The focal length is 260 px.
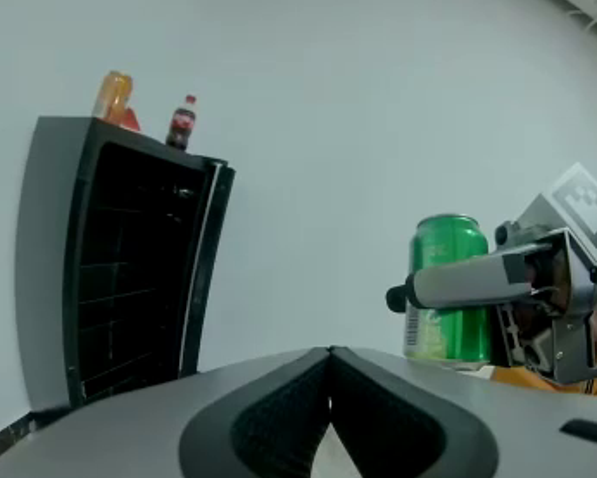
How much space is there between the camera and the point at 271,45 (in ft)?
3.092

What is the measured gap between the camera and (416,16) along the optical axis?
34.32 inches

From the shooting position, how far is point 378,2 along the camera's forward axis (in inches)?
34.72

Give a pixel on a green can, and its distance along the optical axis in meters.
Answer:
(449, 244), 0.175 meters

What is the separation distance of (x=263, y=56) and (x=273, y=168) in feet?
1.635

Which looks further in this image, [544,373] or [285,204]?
[285,204]

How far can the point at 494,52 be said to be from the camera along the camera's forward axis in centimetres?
84.7

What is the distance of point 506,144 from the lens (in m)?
0.887

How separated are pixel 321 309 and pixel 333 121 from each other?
753 mm

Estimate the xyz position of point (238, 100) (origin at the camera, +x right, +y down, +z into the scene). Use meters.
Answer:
(-0.255, -0.559, 0.977)

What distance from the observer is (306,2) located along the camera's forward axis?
90.9 cm

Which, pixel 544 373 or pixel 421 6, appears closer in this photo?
pixel 544 373

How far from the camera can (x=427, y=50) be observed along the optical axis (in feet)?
2.905

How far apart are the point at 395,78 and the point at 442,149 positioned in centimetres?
35.9

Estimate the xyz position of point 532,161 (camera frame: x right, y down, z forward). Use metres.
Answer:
(1.059, -0.339, 0.875)

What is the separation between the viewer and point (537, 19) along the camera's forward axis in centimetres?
77.8

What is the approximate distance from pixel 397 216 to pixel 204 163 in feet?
2.344

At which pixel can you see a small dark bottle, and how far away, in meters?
[182, 123], 0.644 meters

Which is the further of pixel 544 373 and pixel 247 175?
pixel 247 175
